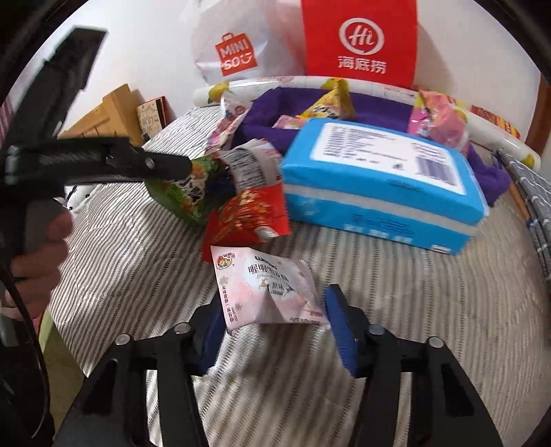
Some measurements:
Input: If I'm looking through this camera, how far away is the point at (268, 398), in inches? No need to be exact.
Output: 4
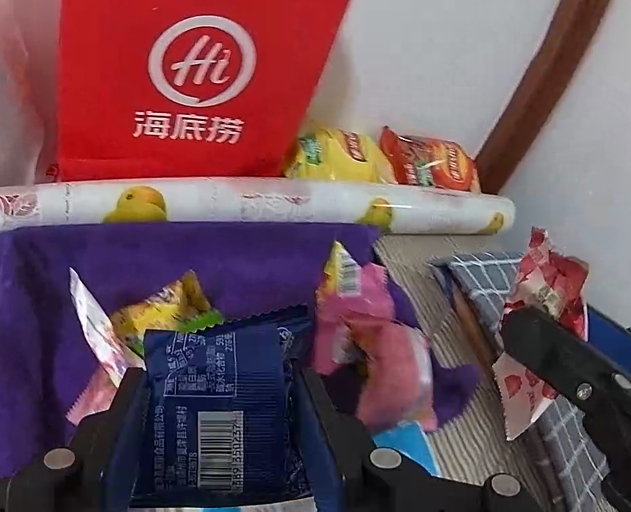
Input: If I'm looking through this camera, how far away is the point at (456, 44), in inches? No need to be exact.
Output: 21
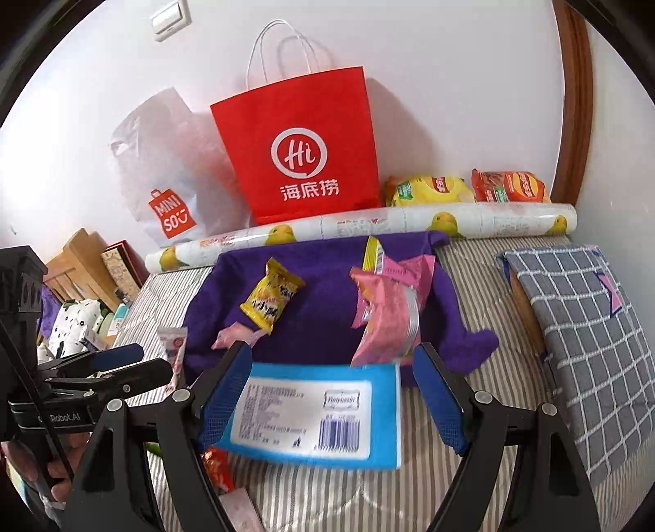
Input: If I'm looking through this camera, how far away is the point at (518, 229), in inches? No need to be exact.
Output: 13
